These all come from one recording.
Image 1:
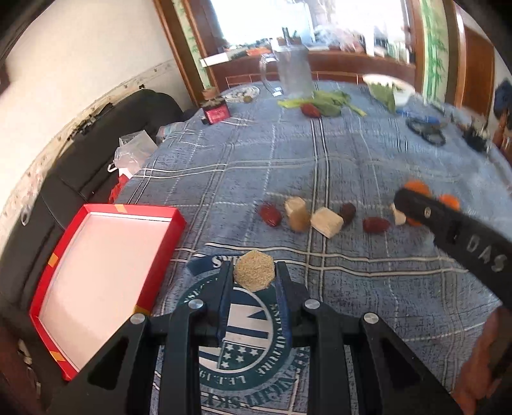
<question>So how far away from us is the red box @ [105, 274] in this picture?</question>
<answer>20.4 centimetres.</answer>
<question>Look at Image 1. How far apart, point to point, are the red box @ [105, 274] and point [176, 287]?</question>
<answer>12.7 centimetres.</answer>
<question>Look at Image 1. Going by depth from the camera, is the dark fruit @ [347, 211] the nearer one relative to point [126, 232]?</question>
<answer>Yes.</answer>
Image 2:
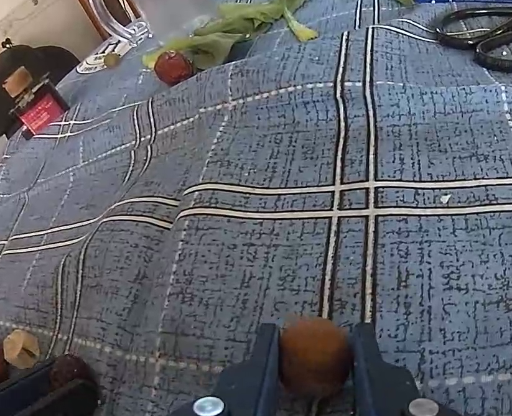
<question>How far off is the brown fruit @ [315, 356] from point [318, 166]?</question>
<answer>10.2 centimetres.</answer>
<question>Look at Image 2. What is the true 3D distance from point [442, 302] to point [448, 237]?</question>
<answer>2.8 centimetres.</answer>
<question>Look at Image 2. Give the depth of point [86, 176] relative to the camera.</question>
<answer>28.2 centimetres.</answer>
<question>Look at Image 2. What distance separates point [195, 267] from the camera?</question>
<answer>16.7 centimetres.</answer>
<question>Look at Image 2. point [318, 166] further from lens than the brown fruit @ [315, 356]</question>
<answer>Yes.</answer>
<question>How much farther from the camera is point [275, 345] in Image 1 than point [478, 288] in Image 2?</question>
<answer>2.4 centimetres.</answer>
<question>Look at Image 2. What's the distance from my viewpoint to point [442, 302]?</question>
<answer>11.6 centimetres.</answer>
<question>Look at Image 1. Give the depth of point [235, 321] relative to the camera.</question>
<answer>15.8 centimetres.</answer>
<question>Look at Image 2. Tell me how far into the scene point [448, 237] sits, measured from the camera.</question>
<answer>13.1 centimetres.</answer>
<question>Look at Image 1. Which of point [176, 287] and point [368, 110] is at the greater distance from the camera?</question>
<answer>Point [368, 110].</answer>
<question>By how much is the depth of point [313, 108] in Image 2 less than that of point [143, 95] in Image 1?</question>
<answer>73.3 centimetres.</answer>
